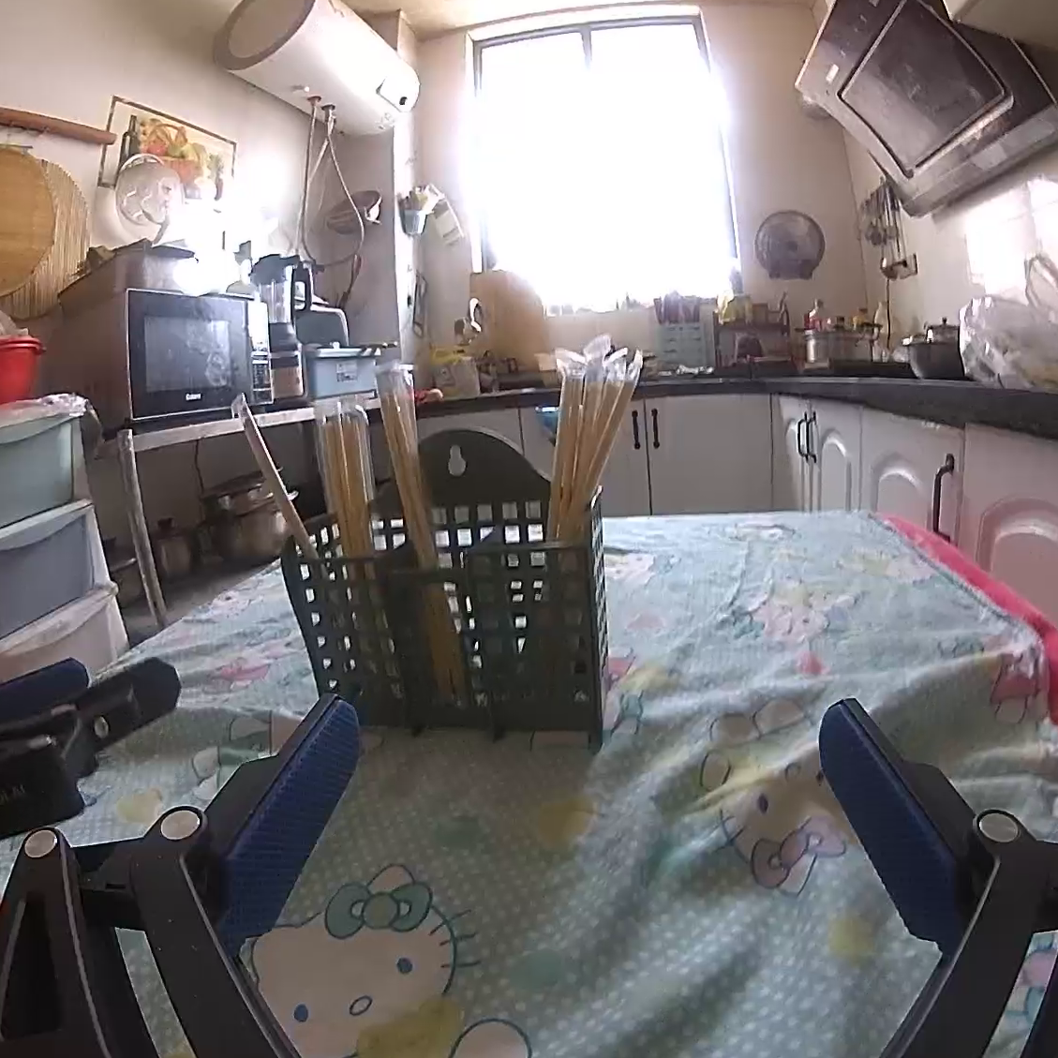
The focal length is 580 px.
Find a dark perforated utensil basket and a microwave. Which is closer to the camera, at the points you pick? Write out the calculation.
Dark perforated utensil basket: pixel (524, 595), depth ≈ 28.2 cm
Microwave: pixel (149, 354), depth ≈ 81.7 cm
Comparison: 28.2 < 81.7
Closer to the camera: dark perforated utensil basket
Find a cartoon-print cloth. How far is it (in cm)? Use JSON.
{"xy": [653, 938], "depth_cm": 16.8}
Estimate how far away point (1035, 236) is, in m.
0.887
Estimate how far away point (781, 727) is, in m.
0.270
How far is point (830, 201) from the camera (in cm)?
198.0
